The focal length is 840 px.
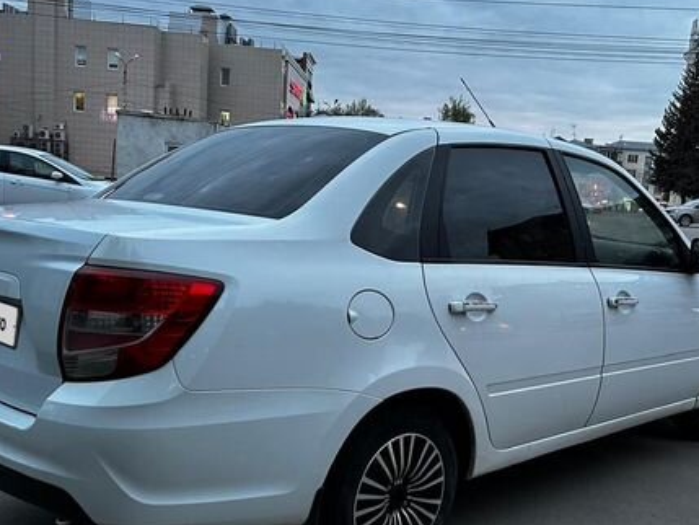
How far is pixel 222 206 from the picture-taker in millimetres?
3273

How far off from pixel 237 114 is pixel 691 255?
63.5 m

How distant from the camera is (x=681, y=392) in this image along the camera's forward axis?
15.0ft

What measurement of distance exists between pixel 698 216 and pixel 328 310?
49.9 metres

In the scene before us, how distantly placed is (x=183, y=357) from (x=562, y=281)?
6.09ft

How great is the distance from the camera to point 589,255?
12.9 ft

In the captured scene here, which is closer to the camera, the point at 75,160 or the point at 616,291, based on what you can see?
the point at 616,291

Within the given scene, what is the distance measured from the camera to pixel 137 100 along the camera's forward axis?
60.5 meters

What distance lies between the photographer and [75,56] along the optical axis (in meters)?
61.0

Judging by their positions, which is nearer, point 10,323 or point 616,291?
point 10,323

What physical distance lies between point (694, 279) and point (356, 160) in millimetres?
2350

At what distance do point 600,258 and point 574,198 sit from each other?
1.04 ft

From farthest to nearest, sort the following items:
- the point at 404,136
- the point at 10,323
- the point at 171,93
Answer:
1. the point at 171,93
2. the point at 404,136
3. the point at 10,323

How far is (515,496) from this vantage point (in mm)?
4222

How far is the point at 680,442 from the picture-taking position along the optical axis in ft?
17.3

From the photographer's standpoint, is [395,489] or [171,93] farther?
[171,93]

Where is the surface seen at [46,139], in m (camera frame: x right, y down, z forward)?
(-20.47, -8.26, 59.80)

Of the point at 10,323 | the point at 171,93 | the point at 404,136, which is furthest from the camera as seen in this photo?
the point at 171,93

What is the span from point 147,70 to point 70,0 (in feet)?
24.7

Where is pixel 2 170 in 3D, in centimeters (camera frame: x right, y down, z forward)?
(-683, -179, 1744)

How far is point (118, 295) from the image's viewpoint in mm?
2602

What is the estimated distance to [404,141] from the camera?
345 cm

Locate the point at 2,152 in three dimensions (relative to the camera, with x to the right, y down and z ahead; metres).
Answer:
(-6.85, -2.15, 17.51)
